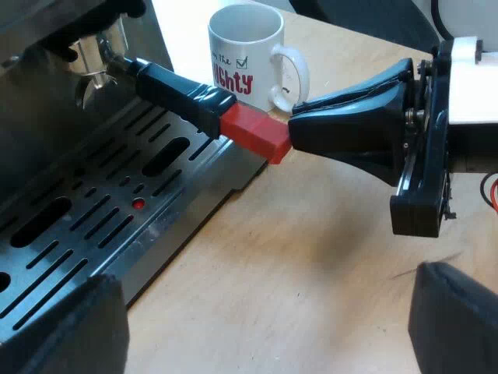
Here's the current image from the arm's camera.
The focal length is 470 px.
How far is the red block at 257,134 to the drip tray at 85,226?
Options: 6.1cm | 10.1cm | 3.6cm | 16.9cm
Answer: 16.9cm
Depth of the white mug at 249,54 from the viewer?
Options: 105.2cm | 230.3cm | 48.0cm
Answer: 48.0cm
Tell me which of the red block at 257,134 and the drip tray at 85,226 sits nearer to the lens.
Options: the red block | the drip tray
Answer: the red block
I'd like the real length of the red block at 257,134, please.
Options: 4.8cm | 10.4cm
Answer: 4.8cm
